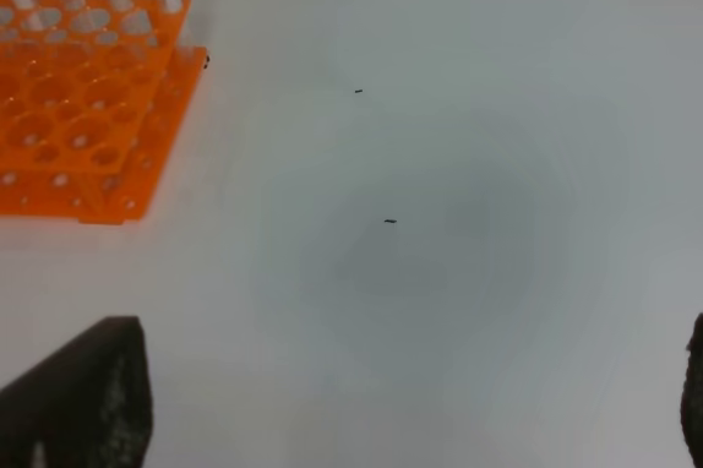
<question>Side of the rack at (72, 115) with respect to the end effector: left or right? Format: JSON</question>
<answer>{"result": "left"}</answer>
<question>In the direction the gripper is pointing, how far off is the rack at (72, 115) in centimeters? Format: JSON</question>
<answer>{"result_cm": 35.2}</answer>
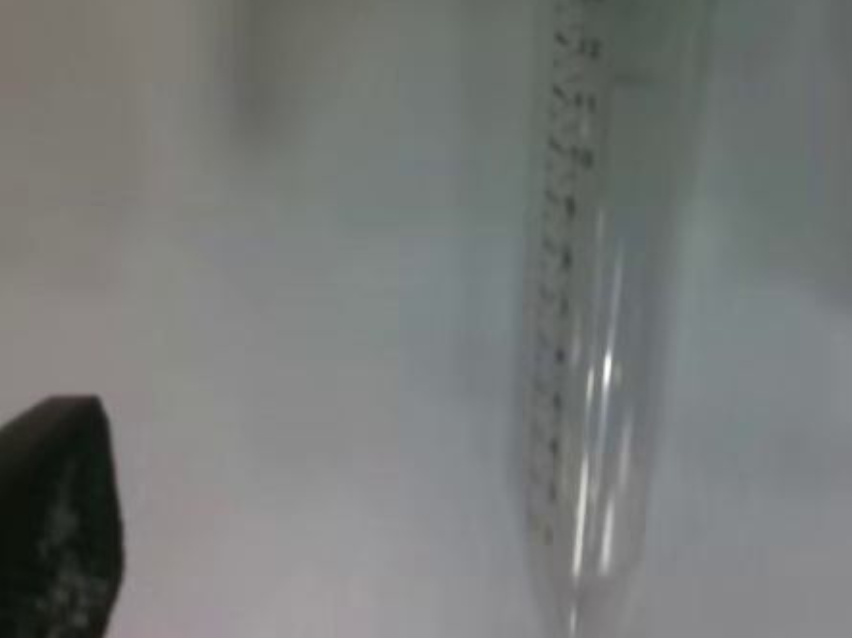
<question>In the direction the gripper is pointing, how far off is the test tube in centimeters? Format: JSON</question>
<answer>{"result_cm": 3.7}</answer>
